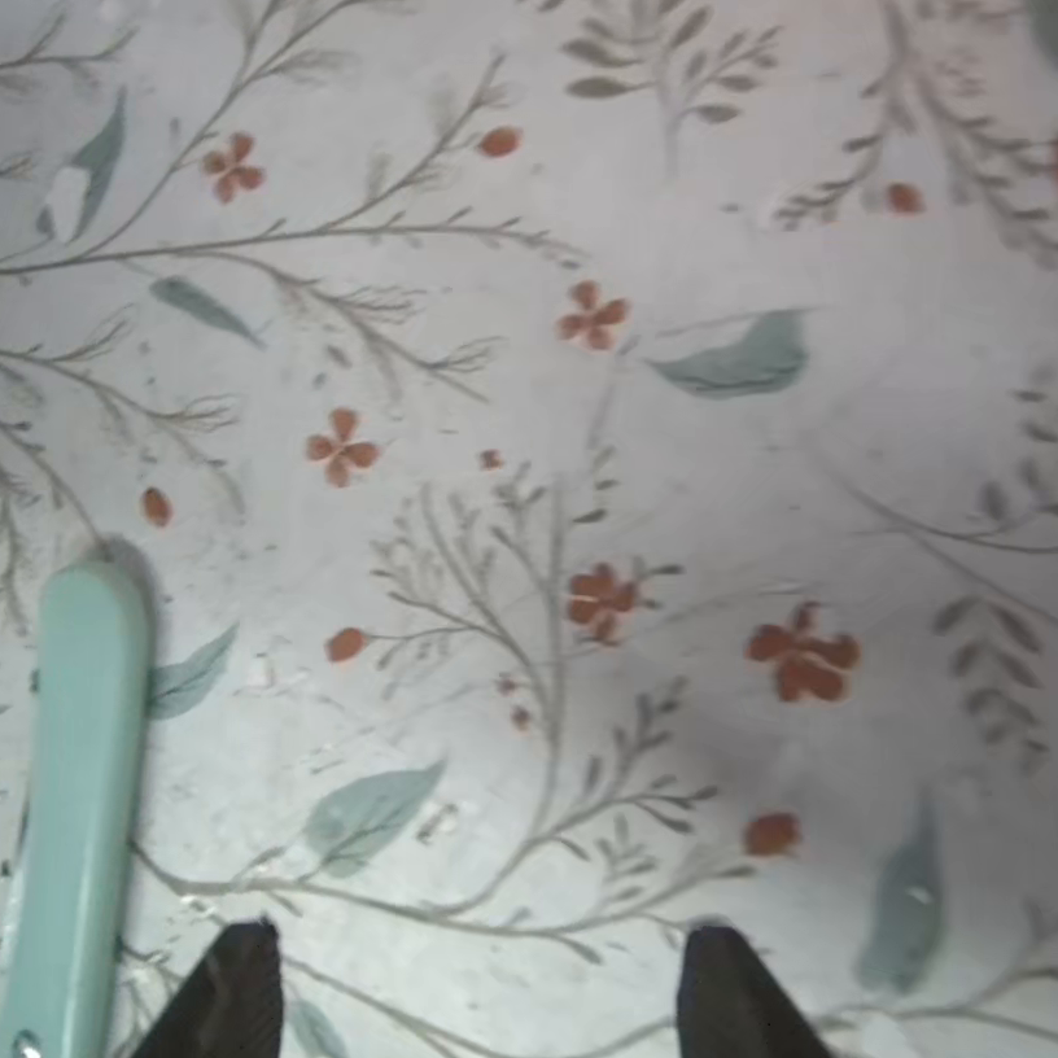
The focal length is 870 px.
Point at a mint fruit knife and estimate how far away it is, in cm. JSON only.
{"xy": [95, 621], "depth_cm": 17.5}
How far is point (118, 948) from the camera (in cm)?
17.9
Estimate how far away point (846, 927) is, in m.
0.148
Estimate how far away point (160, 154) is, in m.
0.193
